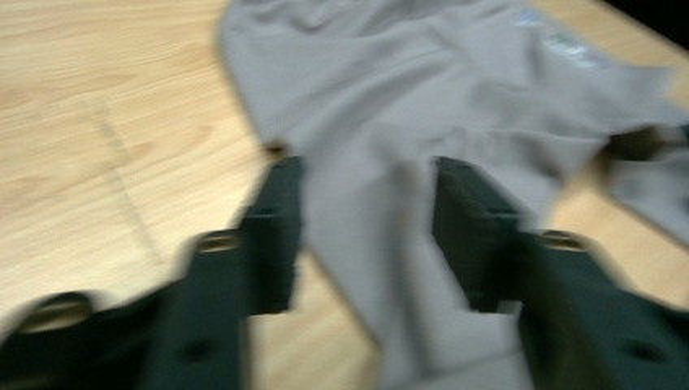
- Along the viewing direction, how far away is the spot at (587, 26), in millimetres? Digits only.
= 461
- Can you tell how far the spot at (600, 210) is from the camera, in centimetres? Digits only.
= 23.9
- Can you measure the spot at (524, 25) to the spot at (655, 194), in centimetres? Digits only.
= 24.6
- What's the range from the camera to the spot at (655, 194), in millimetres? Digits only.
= 262
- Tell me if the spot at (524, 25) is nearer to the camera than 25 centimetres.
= no
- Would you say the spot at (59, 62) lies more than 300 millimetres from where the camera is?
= no
